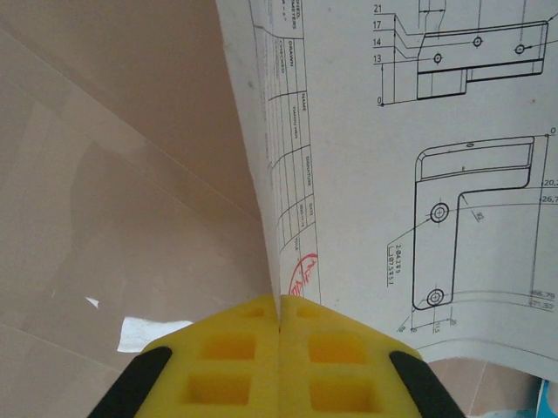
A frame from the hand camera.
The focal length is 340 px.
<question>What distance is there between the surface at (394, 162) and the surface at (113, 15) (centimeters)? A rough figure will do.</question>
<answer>10cm</answer>
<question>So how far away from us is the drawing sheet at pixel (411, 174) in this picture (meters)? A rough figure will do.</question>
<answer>0.13m</answer>
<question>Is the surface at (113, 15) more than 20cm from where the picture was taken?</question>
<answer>No</answer>
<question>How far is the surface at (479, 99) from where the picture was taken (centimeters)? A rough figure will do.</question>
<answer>12cm</answer>
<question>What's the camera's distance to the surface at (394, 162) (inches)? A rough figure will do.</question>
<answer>5in</answer>
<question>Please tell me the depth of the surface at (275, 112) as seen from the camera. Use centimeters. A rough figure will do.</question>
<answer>11cm</answer>
